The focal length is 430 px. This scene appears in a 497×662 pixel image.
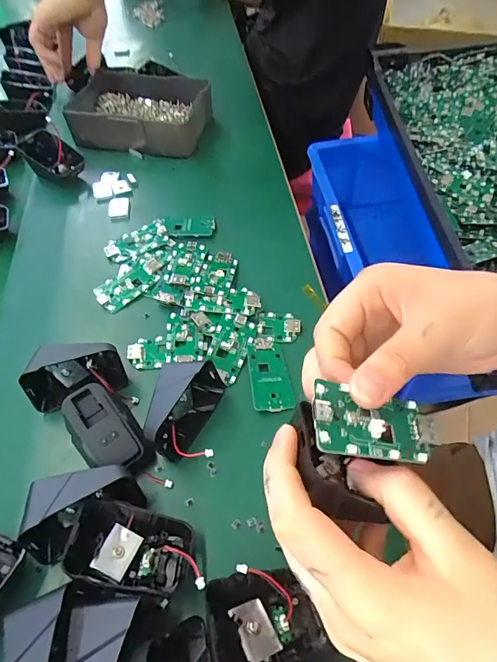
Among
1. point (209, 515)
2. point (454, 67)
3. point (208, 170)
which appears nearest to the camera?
point (209, 515)

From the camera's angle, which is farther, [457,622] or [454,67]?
[454,67]

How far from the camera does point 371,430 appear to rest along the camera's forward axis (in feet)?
0.616

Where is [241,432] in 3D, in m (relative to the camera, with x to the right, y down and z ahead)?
(-0.005, 0.075, 0.316)

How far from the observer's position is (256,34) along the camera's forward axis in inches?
31.44

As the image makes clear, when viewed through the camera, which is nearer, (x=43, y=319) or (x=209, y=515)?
(x=209, y=515)

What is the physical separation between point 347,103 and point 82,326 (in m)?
0.704

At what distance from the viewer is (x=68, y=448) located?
0.311 meters

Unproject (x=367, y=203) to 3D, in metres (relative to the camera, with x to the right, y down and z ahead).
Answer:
(0.224, -0.239, 0.810)

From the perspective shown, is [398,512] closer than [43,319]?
Yes

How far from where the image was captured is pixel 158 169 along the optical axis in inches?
20.28

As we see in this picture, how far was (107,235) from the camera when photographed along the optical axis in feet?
1.469

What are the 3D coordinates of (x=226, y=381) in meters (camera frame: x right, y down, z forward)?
(-0.017, 0.040, 0.341)

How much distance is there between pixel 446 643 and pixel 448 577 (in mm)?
21

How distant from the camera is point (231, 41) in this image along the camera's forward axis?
729mm

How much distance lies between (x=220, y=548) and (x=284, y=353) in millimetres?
153

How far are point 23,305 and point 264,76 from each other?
631mm

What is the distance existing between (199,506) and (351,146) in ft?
2.173

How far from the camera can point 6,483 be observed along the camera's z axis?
30.8 centimetres

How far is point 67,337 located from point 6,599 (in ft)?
0.641

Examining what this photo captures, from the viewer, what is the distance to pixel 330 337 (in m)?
0.218

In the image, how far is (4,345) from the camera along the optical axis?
0.378 metres

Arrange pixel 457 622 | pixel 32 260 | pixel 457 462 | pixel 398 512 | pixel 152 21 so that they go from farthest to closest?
pixel 152 21
pixel 32 260
pixel 457 462
pixel 398 512
pixel 457 622
